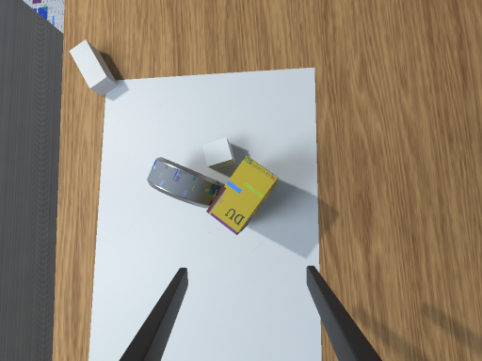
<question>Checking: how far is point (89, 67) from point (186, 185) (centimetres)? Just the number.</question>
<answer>25.4</answer>
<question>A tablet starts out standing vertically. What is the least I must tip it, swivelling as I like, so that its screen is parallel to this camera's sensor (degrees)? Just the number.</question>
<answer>81</answer>
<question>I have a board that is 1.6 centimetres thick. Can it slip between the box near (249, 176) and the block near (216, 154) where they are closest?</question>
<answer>Yes</answer>
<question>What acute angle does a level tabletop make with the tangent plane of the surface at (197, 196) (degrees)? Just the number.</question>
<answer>45</answer>
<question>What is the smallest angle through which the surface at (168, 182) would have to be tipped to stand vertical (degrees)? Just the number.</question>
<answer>88</answer>
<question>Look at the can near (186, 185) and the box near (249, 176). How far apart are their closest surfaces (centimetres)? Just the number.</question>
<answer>0.7</answer>
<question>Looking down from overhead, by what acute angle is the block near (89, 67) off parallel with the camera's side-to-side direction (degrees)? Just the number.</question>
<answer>58</answer>
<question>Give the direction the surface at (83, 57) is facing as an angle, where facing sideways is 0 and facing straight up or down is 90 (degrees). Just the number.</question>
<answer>90</answer>
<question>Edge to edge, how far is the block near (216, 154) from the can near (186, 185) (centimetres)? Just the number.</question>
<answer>1.2</answer>
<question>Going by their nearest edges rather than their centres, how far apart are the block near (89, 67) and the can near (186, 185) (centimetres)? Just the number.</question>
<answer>15.8</answer>
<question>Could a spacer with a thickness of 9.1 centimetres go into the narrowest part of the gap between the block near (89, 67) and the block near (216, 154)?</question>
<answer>Yes</answer>
